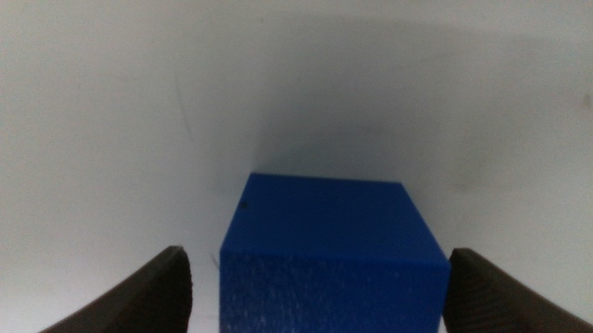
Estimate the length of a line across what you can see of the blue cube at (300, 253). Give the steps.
True size ≈ 5.4 cm
Endpoints: (220, 253), (443, 253)
Apparent size = 443 - 220 = 223 px
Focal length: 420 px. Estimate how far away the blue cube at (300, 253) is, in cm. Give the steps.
Depth = focal length × true size / apparent size = 420 × 5.4 / 223 = 10.2 cm
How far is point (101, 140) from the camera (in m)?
0.15
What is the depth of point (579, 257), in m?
0.15
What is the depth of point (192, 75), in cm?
13.8
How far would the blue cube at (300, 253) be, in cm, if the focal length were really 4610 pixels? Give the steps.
Depth = focal length × true size / apparent size = 4610 × 5.4 / 223 = 111.6 cm
